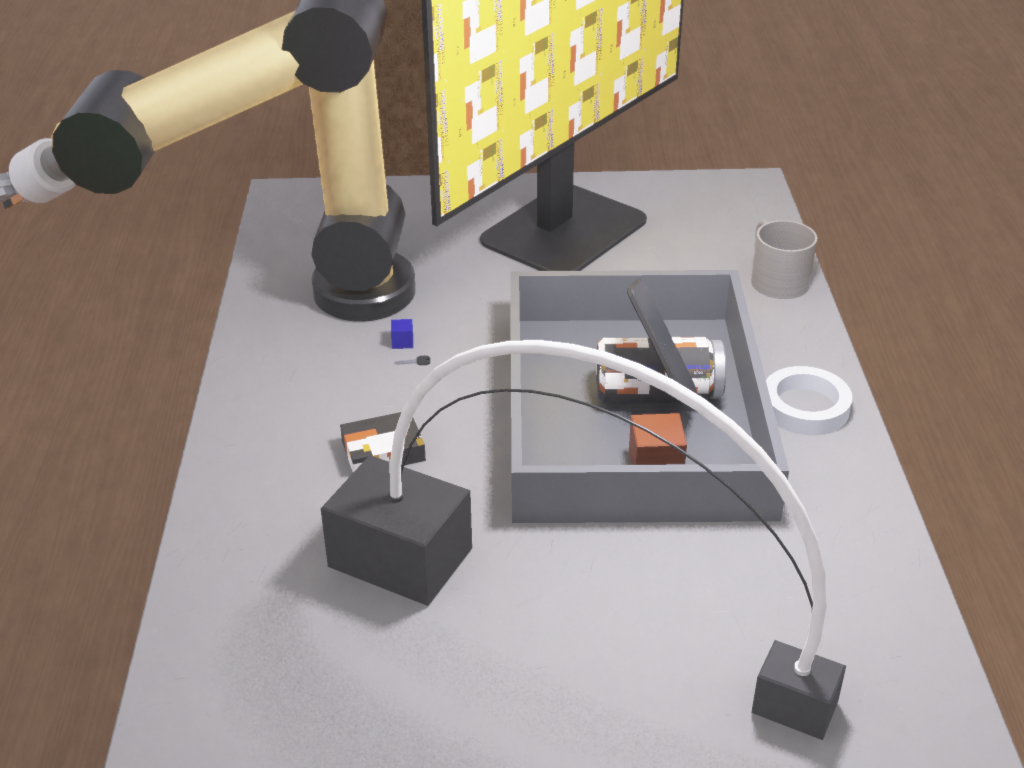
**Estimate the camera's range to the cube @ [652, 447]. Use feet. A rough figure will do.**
In camera coordinates, the cube @ [652, 447] has a depth of 5 ft.

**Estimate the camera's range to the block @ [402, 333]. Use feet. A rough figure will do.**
In camera coordinates, the block @ [402, 333] has a depth of 6 ft.

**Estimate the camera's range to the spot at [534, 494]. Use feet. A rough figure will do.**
In camera coordinates, the spot at [534, 494] has a depth of 5 ft.

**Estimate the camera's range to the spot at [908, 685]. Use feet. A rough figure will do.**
In camera coordinates, the spot at [908, 685] has a depth of 4 ft.

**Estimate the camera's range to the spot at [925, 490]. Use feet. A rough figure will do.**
In camera coordinates, the spot at [925, 490] has a depth of 8 ft.

